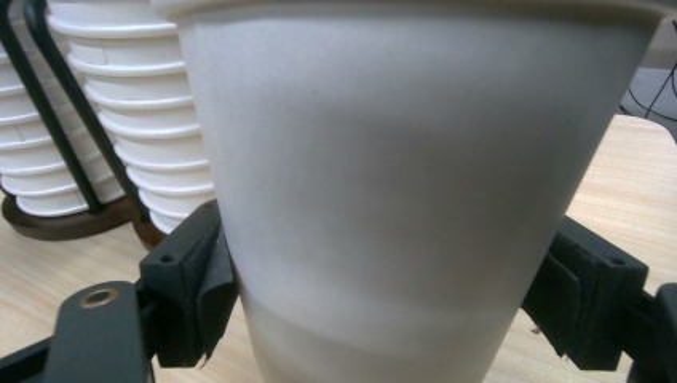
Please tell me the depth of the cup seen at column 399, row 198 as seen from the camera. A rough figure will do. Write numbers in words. Four centimetres.
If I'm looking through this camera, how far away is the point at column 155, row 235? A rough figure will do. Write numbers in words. Twenty centimetres.
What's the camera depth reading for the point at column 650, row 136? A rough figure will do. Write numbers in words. Twenty-eight centimetres.
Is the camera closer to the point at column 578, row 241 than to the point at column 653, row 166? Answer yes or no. Yes.
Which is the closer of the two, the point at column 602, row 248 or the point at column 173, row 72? The point at column 602, row 248.
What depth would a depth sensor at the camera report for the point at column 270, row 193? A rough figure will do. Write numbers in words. Five centimetres.
